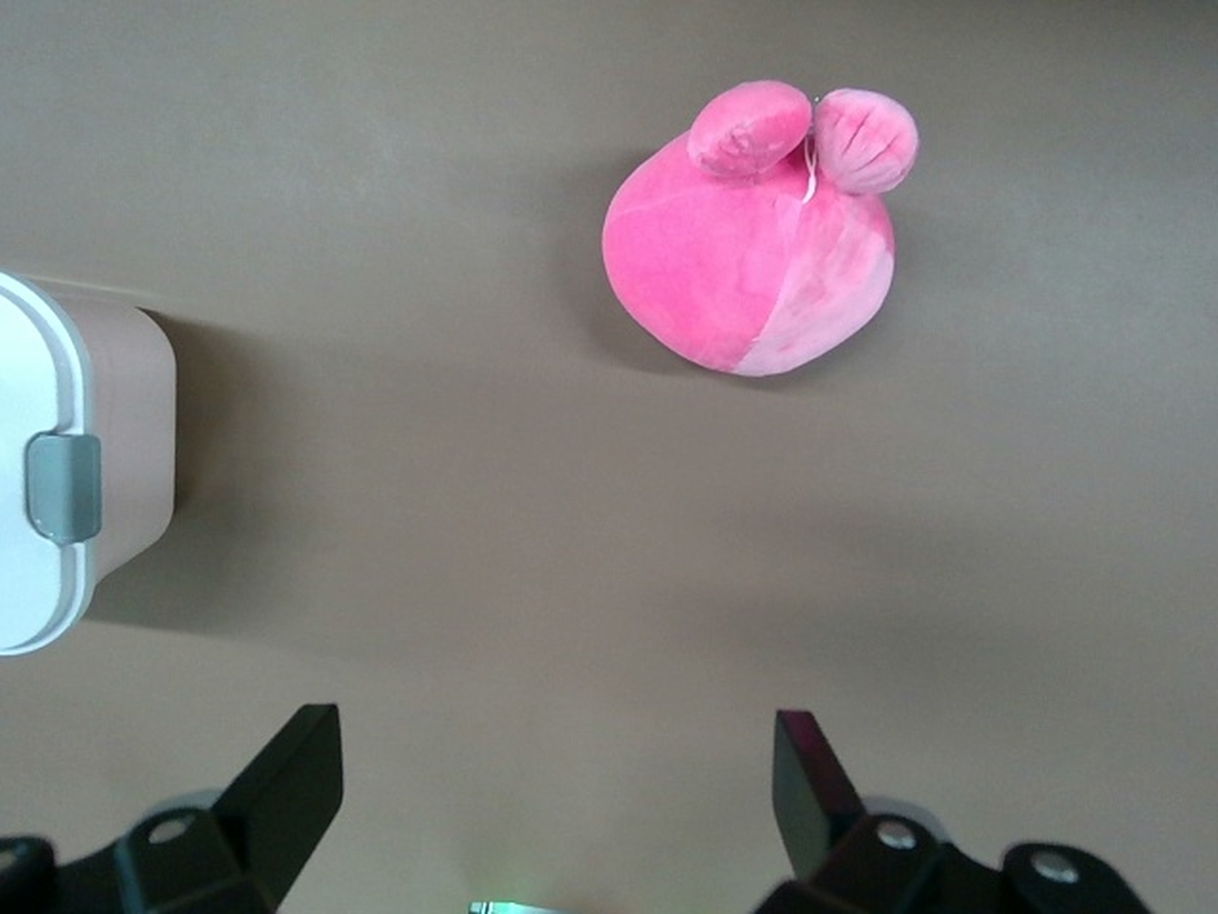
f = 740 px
**Question:** From this photo, how wide is the plush in m?
**Answer:** 0.172 metres

